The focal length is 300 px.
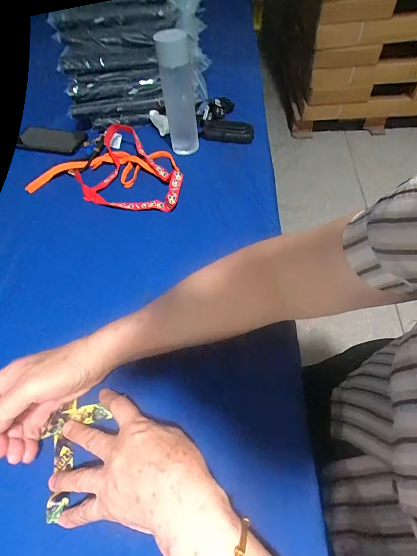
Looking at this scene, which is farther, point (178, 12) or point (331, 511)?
point (178, 12)

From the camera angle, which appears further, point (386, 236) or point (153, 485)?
point (153, 485)

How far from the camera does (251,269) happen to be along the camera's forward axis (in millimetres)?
287

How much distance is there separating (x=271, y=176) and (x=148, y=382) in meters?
0.46

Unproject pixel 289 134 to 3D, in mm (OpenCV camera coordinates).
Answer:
(567, -1006, 2081)

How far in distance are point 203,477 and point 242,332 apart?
144mm

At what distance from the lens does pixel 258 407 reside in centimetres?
37.2

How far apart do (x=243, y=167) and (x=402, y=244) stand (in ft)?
1.56

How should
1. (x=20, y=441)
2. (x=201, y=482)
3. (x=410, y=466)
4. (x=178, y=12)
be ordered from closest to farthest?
(x=410, y=466), (x=201, y=482), (x=20, y=441), (x=178, y=12)

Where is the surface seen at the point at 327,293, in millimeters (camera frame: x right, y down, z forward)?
(114, 15, 282)

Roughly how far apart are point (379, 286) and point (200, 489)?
22.0 centimetres

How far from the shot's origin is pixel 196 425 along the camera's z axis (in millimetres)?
339

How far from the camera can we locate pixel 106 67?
636 millimetres

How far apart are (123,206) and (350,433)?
0.49 m

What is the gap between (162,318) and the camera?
1.041 ft

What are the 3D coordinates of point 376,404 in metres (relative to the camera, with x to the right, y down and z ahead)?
(0.192, 0.145, 0.338)

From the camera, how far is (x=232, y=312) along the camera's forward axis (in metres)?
0.31

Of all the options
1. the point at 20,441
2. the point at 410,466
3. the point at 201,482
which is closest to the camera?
the point at 410,466

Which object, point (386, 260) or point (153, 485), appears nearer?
point (386, 260)

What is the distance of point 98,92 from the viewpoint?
662mm

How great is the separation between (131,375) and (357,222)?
0.30 m

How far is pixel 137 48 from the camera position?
0.63 m

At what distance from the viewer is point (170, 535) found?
22.1 centimetres
